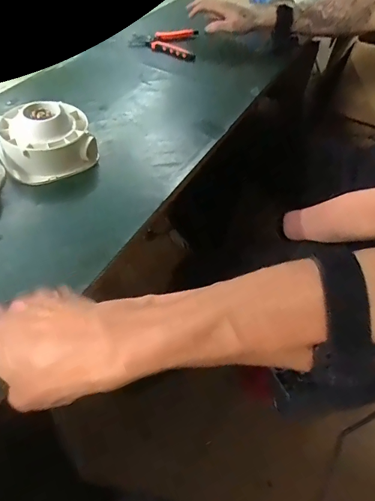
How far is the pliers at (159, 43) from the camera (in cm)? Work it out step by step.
Edges: (129, 46), (194, 54)
Physical size parallel to the image plane ≈ 14.0 cm
Apparent size = sqrt((194 - 129)^2 + (54 - 46)^2) = 65 px
Focal length ≈ 380 px
Depth = focal length * physical size / apparent size = 380 * 14.0 / 65 = 81.8 cm
